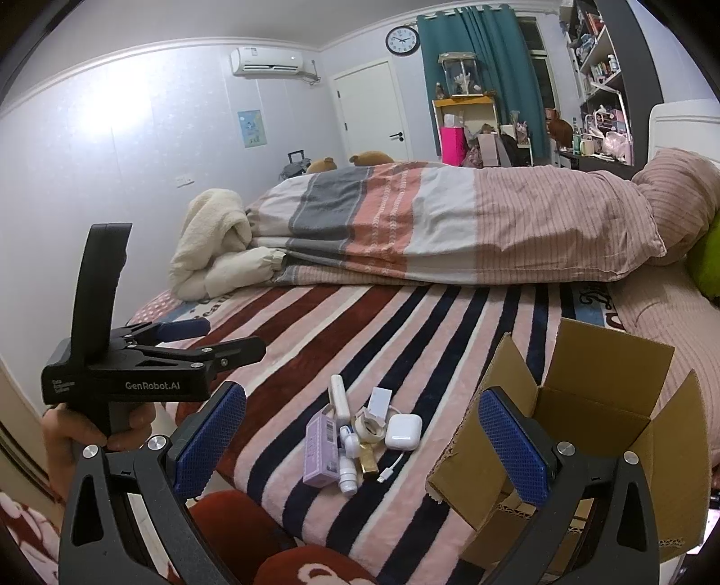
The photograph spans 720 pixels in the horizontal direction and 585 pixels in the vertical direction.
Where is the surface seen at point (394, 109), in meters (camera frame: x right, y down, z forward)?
(0.417, -2.279, 2.604)

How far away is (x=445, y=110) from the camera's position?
219.2cm

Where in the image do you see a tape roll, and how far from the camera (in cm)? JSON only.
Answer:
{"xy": [370, 423], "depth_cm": 33.1}

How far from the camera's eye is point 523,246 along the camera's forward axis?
18.67 inches

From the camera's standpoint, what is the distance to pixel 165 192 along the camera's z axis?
1.715 m

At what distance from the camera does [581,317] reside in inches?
16.54

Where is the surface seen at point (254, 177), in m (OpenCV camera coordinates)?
(-1.004, -1.252, 2.349)

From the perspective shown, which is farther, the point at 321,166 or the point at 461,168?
the point at 321,166

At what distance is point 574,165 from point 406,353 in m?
1.535

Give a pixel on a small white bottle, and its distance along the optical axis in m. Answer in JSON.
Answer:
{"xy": [347, 478], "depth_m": 0.264}

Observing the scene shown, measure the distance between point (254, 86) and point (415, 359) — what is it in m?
3.067

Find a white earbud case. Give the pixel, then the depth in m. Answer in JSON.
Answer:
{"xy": [404, 431], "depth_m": 0.315}

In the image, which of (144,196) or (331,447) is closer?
(331,447)

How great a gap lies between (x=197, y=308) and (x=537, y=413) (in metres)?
0.878

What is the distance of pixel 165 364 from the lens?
0.413 feet

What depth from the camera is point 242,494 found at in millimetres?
299

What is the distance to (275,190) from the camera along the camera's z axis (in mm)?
841

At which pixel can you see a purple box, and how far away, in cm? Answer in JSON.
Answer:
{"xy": [321, 450], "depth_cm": 27.9}

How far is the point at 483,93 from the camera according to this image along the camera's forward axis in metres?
1.825

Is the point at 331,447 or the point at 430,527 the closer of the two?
the point at 430,527

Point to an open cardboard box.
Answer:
(585, 432)

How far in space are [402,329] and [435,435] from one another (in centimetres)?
24.0

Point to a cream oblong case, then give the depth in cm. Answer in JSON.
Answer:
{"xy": [339, 397], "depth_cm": 36.3}
